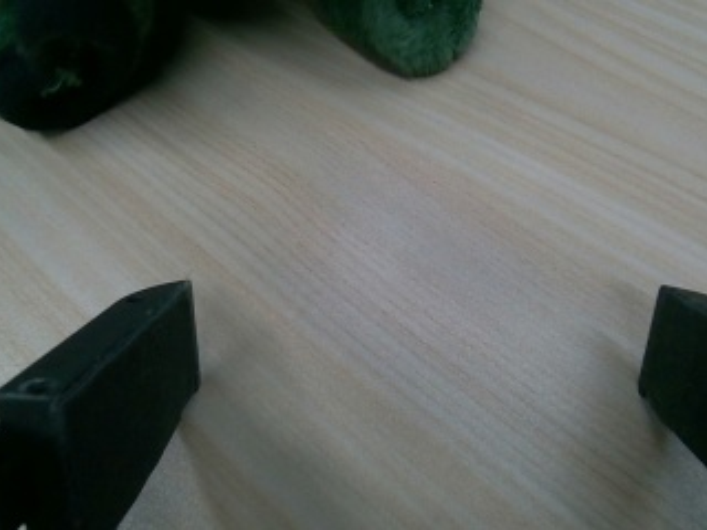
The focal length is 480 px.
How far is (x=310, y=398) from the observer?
0.099 metres

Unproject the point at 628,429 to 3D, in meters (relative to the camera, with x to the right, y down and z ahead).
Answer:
(0.055, 0.033, 0.094)

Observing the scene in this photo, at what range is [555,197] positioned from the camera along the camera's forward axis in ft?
0.391

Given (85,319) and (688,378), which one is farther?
(85,319)

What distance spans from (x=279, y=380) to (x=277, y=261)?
0.028 m

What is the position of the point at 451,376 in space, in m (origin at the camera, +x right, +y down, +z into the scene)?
(0.021, 0.023, 0.100)

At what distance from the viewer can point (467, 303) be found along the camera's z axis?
10.7 centimetres

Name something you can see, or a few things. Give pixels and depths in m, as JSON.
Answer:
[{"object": "green garment", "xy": [405, 29], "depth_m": 0.132}]

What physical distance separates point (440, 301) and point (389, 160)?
4.2 cm

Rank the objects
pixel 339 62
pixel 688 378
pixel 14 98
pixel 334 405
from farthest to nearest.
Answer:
pixel 339 62, pixel 14 98, pixel 334 405, pixel 688 378

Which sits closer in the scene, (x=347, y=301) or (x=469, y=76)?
(x=347, y=301)

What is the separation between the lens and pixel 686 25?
0.148m

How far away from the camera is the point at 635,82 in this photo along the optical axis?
0.137 meters

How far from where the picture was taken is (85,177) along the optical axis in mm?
126

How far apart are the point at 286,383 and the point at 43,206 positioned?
78 mm

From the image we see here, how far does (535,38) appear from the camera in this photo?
0.481ft

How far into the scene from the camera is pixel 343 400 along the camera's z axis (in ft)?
0.322
